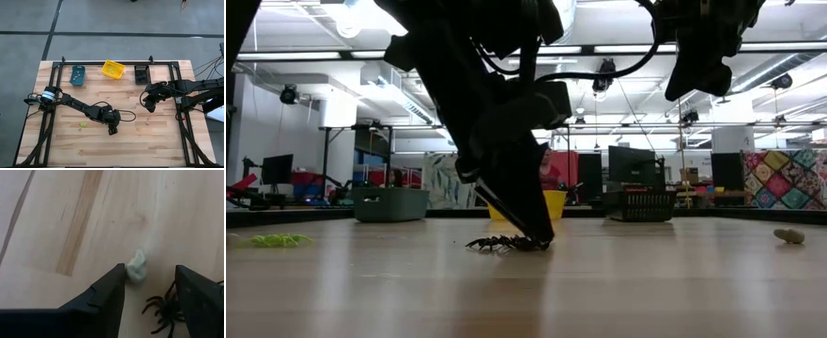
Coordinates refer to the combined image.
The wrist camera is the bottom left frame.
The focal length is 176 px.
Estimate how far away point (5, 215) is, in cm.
11.1
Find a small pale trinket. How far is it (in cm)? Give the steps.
Location: (137, 264)
Endpoints: (136, 251), (136, 283)
Apparent span = 283 - 251 = 32 px
Real span ~ 2.0 cm
Depth = focal length * real span / apparent span = 176 * 2.0 / 32 = 11.0 cm
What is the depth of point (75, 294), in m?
0.107
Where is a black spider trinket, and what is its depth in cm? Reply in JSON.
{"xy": [168, 308], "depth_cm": 11.0}
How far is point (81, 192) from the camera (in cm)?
11.7
